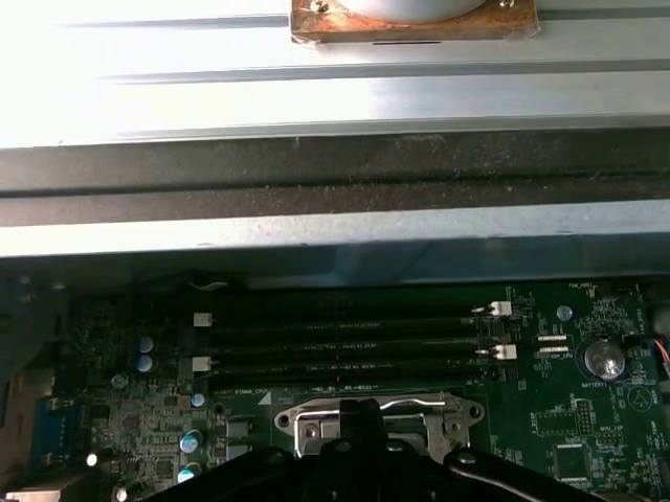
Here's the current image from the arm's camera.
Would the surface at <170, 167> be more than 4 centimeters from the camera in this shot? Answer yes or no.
Yes
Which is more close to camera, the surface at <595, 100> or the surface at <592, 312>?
The surface at <592, 312>
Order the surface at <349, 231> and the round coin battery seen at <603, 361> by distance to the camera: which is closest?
The surface at <349, 231>
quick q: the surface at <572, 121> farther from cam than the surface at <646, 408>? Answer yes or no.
Yes
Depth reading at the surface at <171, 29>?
26.5 centimeters
